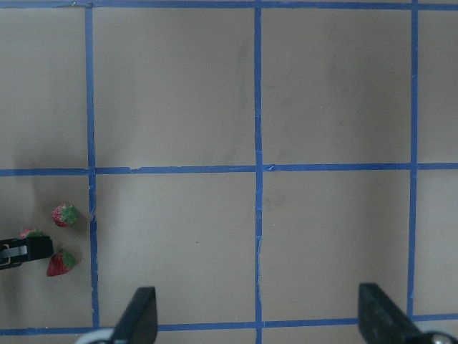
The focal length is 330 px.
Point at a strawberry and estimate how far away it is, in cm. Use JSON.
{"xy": [62, 261], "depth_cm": 46.6}
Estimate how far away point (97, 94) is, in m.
0.477
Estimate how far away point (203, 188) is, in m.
0.492
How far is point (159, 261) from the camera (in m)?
0.494
